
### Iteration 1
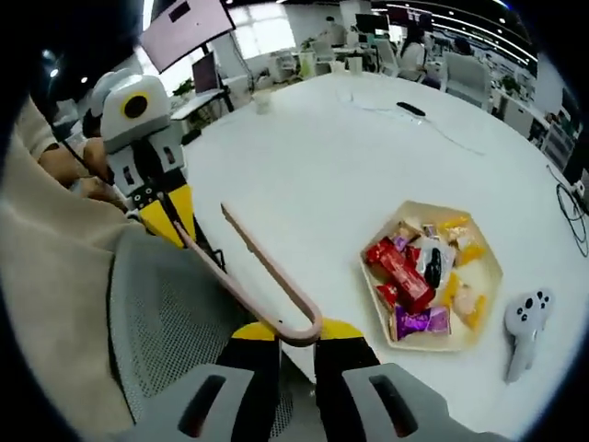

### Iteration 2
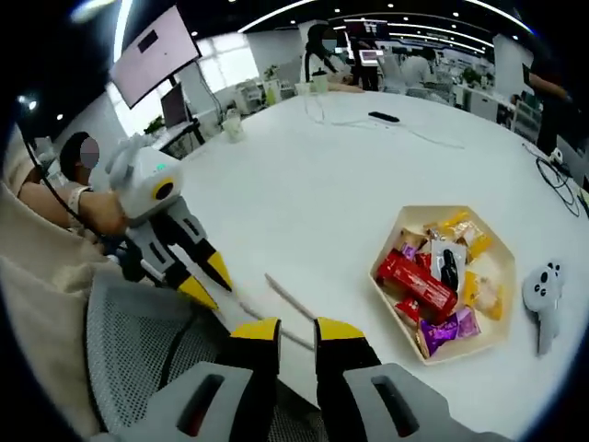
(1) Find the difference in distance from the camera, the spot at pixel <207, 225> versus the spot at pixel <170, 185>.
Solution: 19 centimetres
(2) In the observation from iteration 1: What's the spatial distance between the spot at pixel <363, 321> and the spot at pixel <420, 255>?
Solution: 11 centimetres
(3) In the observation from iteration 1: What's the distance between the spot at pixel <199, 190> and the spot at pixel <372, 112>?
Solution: 54 centimetres
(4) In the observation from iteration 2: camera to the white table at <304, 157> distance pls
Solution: 43 centimetres
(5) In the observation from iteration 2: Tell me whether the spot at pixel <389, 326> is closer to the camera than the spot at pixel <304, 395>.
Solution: no
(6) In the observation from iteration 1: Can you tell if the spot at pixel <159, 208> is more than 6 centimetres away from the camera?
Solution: yes
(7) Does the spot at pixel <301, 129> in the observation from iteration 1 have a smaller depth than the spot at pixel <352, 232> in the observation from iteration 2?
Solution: no
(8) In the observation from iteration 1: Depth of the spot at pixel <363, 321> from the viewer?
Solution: 20 centimetres
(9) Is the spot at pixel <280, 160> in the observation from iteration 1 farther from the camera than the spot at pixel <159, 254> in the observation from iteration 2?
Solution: yes
